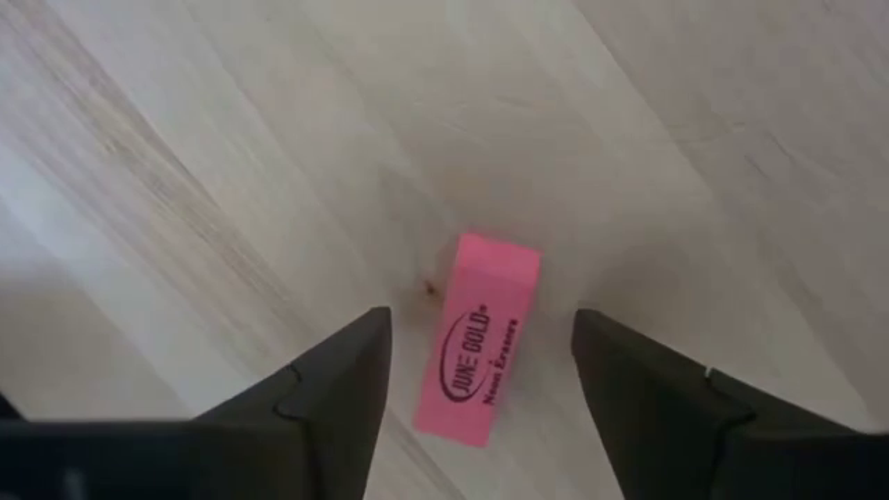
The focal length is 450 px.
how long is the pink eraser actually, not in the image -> 1.8 inches.
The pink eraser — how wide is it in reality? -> 0.7 inches.
